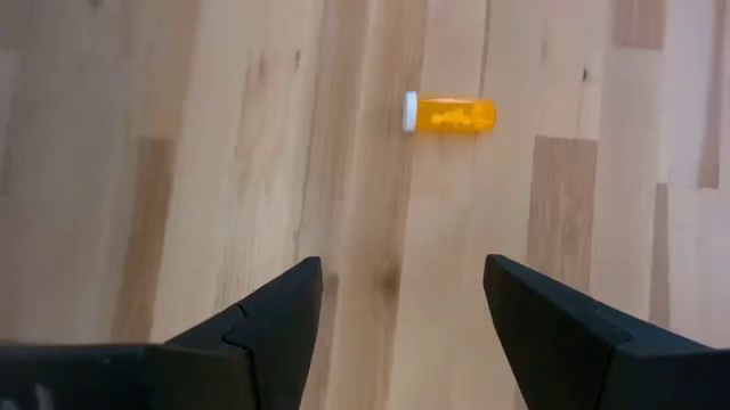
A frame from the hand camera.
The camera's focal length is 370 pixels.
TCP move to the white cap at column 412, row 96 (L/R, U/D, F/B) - right 1 in / up 2 in / forward 7 in
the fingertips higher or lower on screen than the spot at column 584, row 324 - higher
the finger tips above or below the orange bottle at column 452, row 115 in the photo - below
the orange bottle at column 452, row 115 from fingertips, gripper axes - right 2 in / up 1 in / forward 7 in
